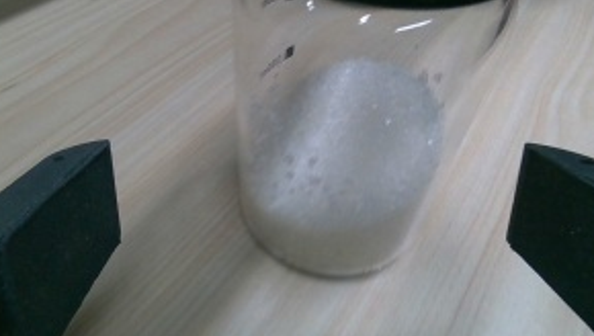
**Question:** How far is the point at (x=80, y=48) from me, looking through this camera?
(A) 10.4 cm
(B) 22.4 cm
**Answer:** B

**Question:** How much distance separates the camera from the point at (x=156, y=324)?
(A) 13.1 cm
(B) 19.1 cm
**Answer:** A

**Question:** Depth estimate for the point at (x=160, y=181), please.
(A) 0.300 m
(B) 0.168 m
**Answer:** B

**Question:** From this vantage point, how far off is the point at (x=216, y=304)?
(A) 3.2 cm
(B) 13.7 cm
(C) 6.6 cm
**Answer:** B

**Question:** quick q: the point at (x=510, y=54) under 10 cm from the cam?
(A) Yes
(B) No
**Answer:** B

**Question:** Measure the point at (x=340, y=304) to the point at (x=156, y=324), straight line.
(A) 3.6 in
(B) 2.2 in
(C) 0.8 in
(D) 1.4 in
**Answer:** B

